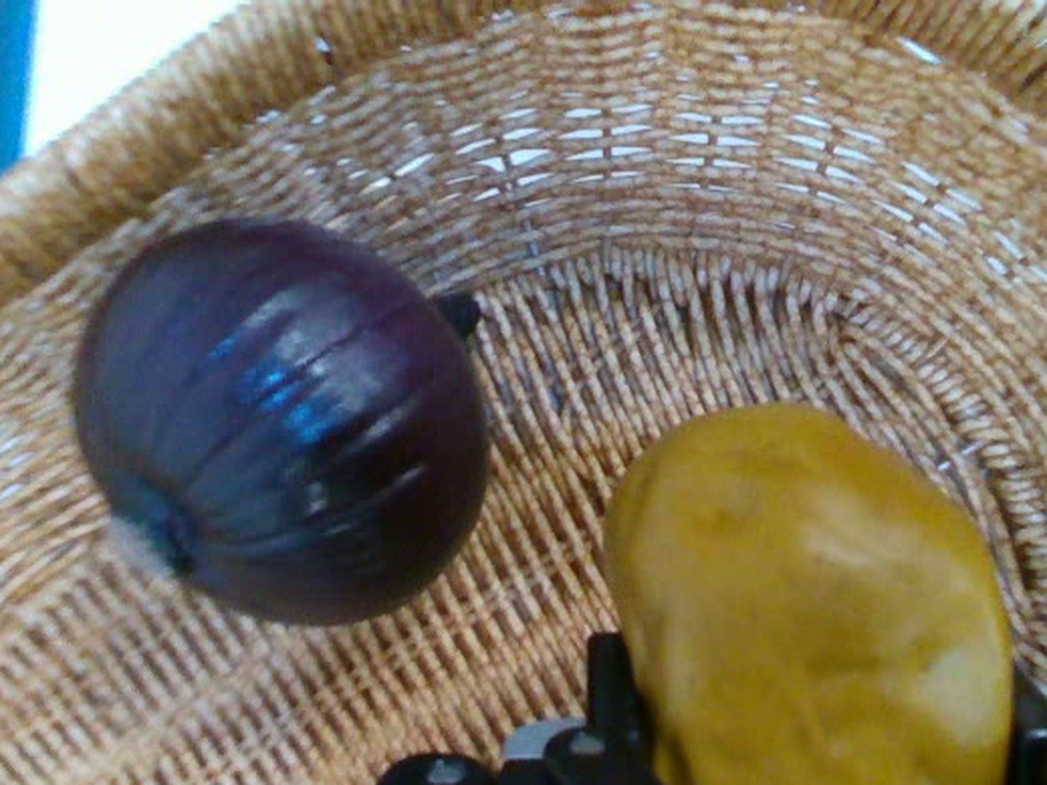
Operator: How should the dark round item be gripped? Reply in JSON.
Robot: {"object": "dark purple round item", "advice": "Grip it gently around its widest part, since its surface is smooth and rounded."}
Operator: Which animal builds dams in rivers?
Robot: The beaver
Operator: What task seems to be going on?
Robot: A gripper seems to be picking up or placing a yellowish-brown item in a wicker basket.
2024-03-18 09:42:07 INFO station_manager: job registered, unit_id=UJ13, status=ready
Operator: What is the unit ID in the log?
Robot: The unit ID in the log is UJ13.
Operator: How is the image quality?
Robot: The image is somewhat soft and grainy, with bright highlights on the shiny surfaces.
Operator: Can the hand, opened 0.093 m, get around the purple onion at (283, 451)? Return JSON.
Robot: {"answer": true}
